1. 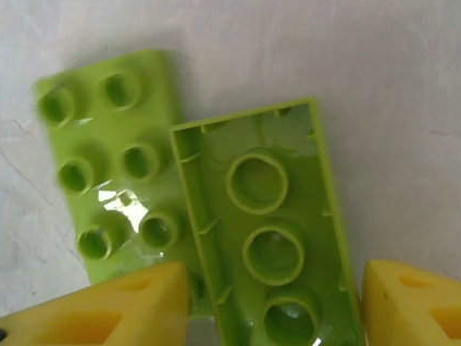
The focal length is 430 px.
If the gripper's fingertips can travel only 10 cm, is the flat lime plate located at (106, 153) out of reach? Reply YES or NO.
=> NO
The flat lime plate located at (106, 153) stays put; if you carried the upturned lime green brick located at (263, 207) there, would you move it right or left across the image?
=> left
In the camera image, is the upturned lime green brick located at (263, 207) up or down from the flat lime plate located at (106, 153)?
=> down
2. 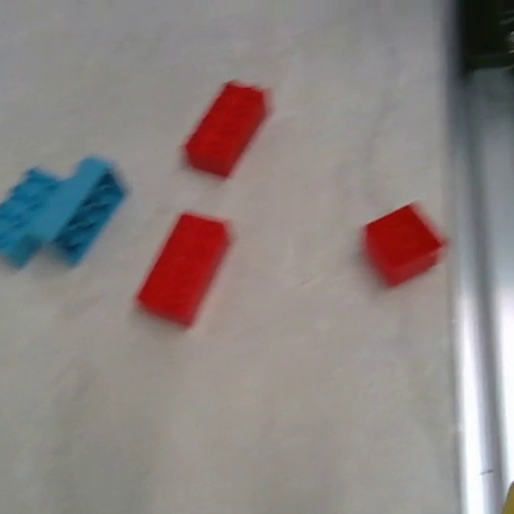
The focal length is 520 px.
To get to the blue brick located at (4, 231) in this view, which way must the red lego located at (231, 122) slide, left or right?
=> left
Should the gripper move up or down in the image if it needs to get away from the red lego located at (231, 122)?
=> down
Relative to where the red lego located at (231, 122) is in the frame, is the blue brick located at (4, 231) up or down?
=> down
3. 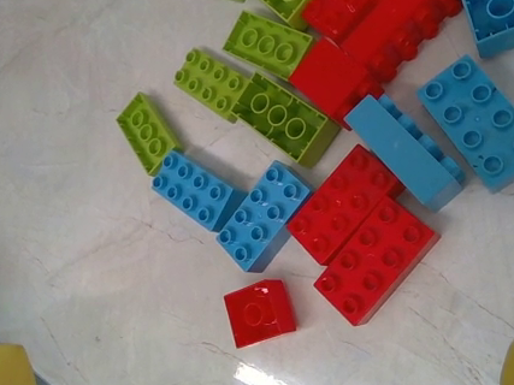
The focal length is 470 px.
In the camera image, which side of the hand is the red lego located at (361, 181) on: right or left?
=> right
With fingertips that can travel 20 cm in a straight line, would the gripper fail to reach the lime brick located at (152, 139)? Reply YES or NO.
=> YES
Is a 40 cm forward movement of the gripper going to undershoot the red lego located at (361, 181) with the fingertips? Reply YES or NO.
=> NO
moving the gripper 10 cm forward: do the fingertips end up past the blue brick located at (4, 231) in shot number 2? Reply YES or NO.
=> NO
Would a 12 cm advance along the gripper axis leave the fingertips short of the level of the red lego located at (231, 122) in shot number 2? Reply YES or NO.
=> YES
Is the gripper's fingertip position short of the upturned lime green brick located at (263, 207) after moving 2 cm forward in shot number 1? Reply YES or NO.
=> NO
